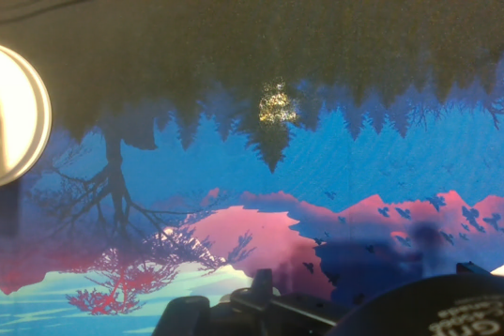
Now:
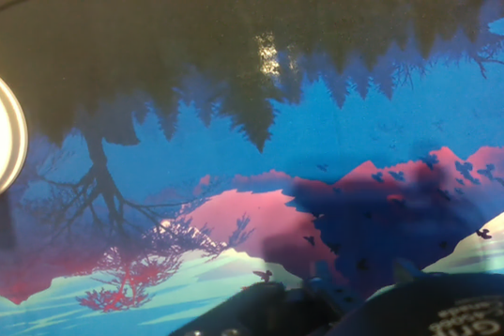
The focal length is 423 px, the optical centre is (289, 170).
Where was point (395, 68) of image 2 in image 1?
[411, 109]
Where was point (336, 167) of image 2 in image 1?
[344, 197]
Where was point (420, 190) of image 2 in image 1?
[424, 231]
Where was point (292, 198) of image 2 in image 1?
[296, 222]
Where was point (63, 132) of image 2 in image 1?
[85, 129]
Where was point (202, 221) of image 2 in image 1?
[204, 233]
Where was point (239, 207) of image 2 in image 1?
[243, 224]
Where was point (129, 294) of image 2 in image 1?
[119, 298]
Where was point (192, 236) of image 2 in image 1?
[192, 248]
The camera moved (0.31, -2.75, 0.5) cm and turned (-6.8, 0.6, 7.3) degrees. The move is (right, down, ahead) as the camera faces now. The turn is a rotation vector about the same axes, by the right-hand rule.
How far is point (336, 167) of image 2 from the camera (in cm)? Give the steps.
Match in image 1: (344, 197)
Lens distortion: small
With the camera's turn undone = (344, 197) rotated by (6.8, -0.6, -7.3) degrees = (339, 140)
Disparity in y = 140 - 167 = -27 px
Pixels from centre = 140 - 170 = -30 px
Depth = (focal length * move down - pixels from centre * move ahead) / disparity = (423 * (-2.75) - (-30) * 0.5) / (-27) = (-1163.25 - (-15)) / (-27) = -1148.25 / (-27) = 42.5 cm
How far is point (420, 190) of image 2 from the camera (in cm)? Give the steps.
Match in image 1: (424, 231)
Lens distortion: small
With the camera's turn undone = (424, 231) rotated by (6.8, -0.6, -7.3) degrees = (422, 163)
Disparity in y = 163 - 190 = -27 px
Pixels from centre = 163 - 170 = -7 px
Depth = (focal length * move down - pixels from centre * move ahead) / disparity = (423 * (-2.75) - (-7) * 0.5) / (-27) = (-1163.25 - (-3.5)) / (-27) = -1159.75 / (-27) = 43.0 cm
